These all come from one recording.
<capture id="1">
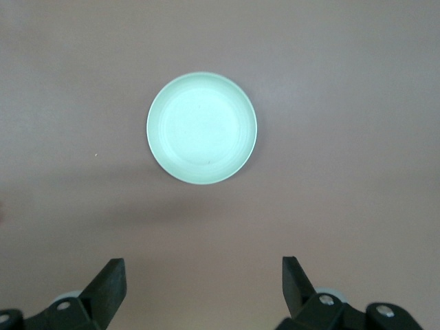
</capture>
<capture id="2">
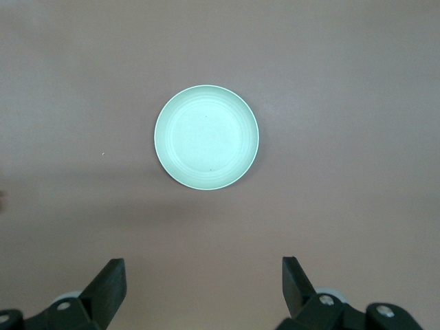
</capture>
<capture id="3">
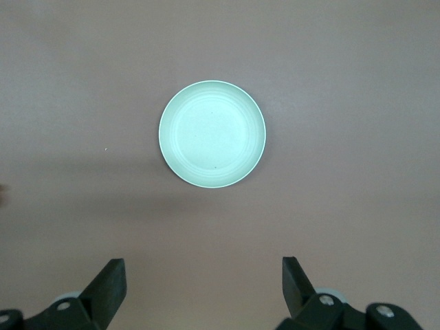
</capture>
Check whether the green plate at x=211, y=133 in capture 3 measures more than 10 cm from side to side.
Yep.
